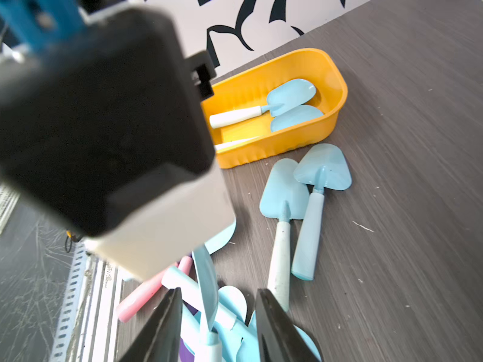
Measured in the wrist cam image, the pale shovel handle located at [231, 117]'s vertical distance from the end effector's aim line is 0.02 m up.
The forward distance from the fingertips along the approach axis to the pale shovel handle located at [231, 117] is 0.34 m.
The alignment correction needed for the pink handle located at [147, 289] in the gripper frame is 0.11 m left and 0.18 m down.
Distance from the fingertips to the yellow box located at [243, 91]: 0.38 m.
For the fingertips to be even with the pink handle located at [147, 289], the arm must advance 0.14 m.
